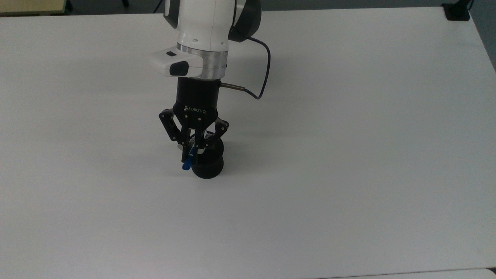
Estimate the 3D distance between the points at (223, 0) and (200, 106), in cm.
17.7
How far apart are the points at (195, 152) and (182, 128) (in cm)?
5.4
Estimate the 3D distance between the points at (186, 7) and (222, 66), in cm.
10.9
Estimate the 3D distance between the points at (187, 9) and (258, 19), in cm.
17.0
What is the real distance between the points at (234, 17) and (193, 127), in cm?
21.6
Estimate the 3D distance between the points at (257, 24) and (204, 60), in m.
0.165
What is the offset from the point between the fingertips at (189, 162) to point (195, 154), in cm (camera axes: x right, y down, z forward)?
1.5, -1.6, -2.1
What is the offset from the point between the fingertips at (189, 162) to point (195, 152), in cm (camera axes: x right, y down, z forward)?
1.5, -2.1, -2.2
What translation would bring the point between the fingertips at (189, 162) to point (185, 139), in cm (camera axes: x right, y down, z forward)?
-0.4, -4.5, -3.1
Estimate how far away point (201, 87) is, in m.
0.588
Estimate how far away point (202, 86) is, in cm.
58.8
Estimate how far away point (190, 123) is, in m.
0.642
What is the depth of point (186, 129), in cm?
64.1
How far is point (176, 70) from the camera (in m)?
0.548
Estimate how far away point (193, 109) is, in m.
0.630
